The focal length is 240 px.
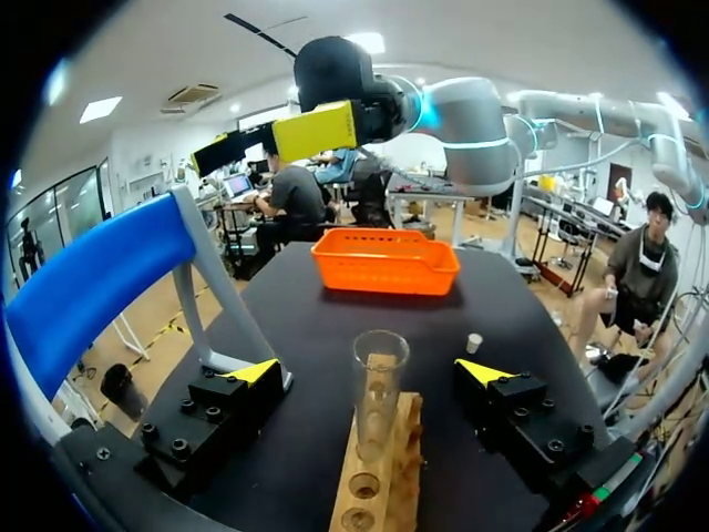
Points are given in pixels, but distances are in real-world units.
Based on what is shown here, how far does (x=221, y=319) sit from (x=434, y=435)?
424 millimetres

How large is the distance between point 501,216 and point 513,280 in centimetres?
441.4

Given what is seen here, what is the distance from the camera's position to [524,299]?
0.444m

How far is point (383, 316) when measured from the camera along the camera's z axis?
418mm

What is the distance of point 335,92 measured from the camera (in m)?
0.155

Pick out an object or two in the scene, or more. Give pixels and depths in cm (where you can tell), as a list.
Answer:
- wooden rack [374,478]: 12.3 cm
- clear test tube [381,382]

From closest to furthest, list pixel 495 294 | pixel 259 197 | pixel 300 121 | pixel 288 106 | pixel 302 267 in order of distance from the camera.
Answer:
pixel 300 121, pixel 495 294, pixel 302 267, pixel 259 197, pixel 288 106

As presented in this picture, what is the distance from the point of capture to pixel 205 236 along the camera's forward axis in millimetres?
188

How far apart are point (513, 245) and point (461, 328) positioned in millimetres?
2253

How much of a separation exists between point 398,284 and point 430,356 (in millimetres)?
171

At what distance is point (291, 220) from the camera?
5.339 ft

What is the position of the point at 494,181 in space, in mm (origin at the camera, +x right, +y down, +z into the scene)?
(177, -133, 270)

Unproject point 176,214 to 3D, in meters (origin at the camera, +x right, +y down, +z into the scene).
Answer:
(-0.177, -0.059, 0.161)

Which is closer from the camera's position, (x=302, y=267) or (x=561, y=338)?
(x=561, y=338)

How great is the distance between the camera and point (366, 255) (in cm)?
43.2

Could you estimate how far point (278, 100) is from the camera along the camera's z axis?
3.869 metres

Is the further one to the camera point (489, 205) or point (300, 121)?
point (489, 205)

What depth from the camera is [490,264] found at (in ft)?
1.940
